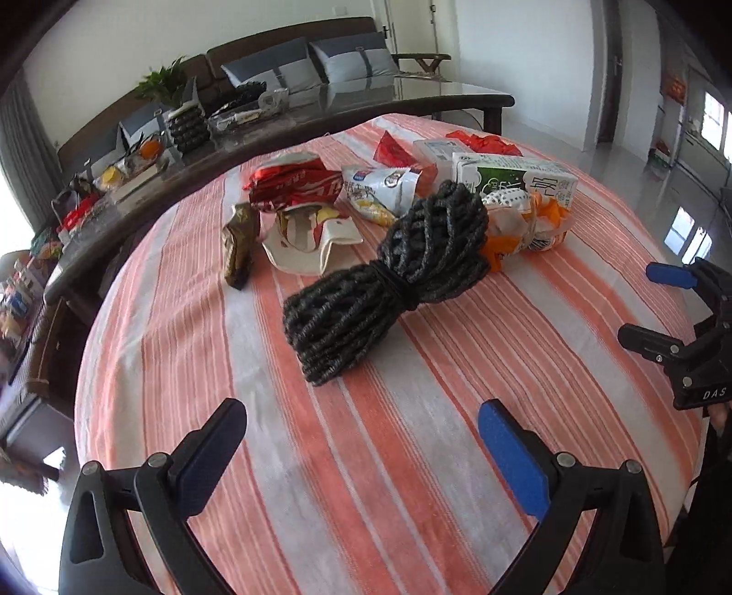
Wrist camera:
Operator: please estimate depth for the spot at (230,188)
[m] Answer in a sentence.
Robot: The distance between the lens and the spot at (230,188) is 0.34 m.
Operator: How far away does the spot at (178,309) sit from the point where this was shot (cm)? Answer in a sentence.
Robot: The distance between the lens and the spot at (178,309) is 20 cm.
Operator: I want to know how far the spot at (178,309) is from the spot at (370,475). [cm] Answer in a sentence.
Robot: The distance separating the spot at (178,309) and the spot at (370,475) is roughly 20 cm.
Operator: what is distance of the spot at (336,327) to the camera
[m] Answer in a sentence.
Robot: Measured from the camera, the spot at (336,327) is 0.13 m away.
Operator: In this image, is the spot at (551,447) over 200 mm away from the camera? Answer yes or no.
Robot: no
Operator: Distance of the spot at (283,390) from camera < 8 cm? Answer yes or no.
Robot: no
